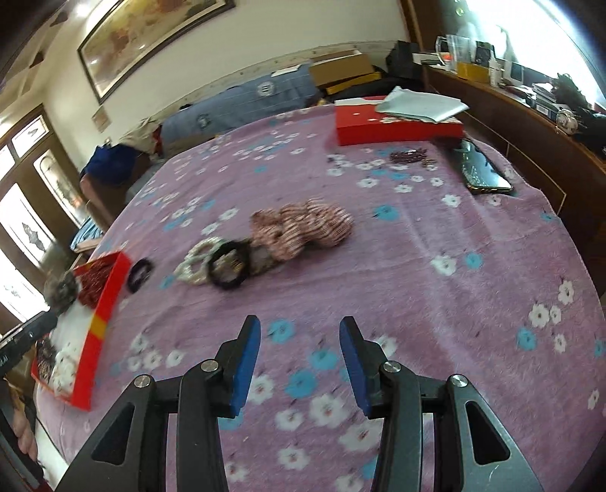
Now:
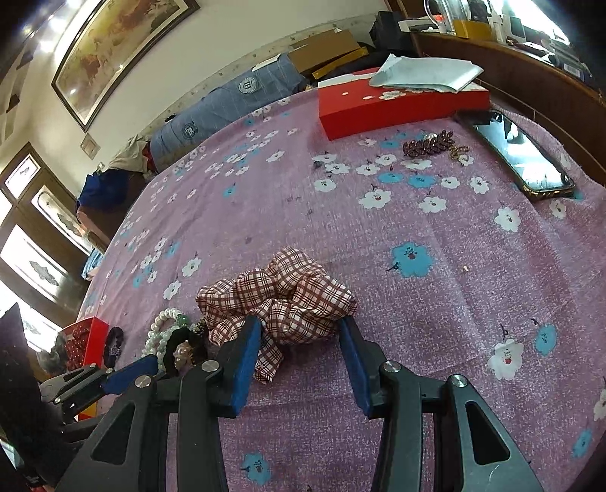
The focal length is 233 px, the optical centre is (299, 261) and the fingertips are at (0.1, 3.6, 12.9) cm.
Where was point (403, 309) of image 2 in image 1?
[380, 233]
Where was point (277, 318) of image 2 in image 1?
[308, 222]
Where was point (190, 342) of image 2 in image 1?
[237, 250]
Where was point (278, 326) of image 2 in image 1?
[311, 225]
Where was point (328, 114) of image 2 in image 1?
[342, 127]
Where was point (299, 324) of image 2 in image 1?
[322, 225]
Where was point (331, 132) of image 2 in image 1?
[343, 140]
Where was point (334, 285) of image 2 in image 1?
[343, 212]
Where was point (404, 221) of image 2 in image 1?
[384, 195]
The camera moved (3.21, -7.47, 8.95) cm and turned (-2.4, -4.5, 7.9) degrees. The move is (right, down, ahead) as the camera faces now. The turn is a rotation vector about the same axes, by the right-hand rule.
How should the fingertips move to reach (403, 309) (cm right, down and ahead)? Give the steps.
Same point in image 1: (380, 233)
Lens distortion: too large to triangulate
Depth by eye: about 12.1 cm
Right of the camera: about 5.9 cm
Down from the camera: about 2.7 cm
Offset = (right, down, depth) - fingertips = (5.9, 2.7, 12.1) - (0.1, 3.6, 12.9) = (5.8, -0.9, -0.8) cm
If I closed now, would that point be between the fingertips? no
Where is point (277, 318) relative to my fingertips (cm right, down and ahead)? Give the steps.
Same point in image 1: (308, 222)
Lens distortion: small
Corrected for the turn = (308, 222) rotated by (2.4, 4.5, -7.9) degrees = (320, 210)
Parallax in y = 210 - 318 = -108 px
Pixels from centre = 210 - 261 = -51 px
Depth = (focal length * move down - pixels from centre * move ahead) / parallax = (233 * (-7.47) - (-51) * 8.95) / (-108) = (-1740.51 - (-456.45)) / (-108) = -1284.06 / (-108) = 11.9 cm
Right of the camera = (x - centre x) * depth / focal length = (277 - 299) * 11.9 / 233 = -1.1 cm
Down from the camera = (y - centre y) * depth / focal length = (318 - 261) * 11.9 / 233 = 2.9 cm
Offset = (right, down, depth) - fingertips = (-1.1, 2.9, 11.9) - (0.1, 3.6, 12.9) = (-1.2, -0.7, -1.0) cm
If I closed now, would that point be between the fingertips? yes
